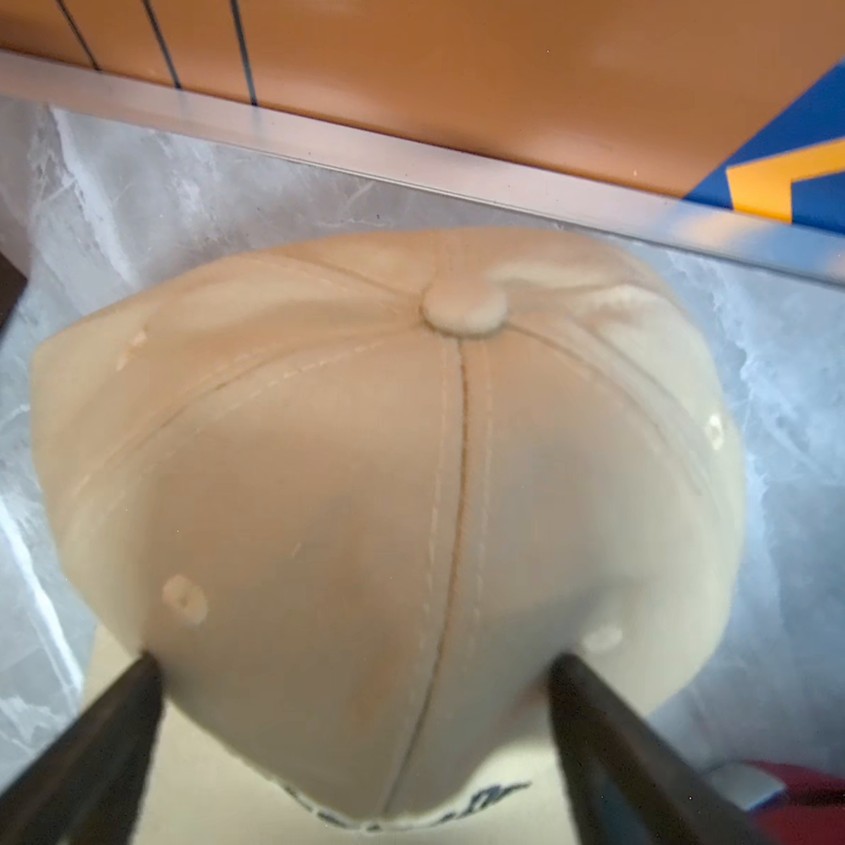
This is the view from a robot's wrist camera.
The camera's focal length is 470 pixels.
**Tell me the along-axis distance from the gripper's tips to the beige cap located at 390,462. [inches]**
About 0.3 in.

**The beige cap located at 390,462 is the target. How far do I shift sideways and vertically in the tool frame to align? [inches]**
Right by 0.2 in, up by 1.7 in.

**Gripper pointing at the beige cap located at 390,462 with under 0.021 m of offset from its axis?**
Nope.

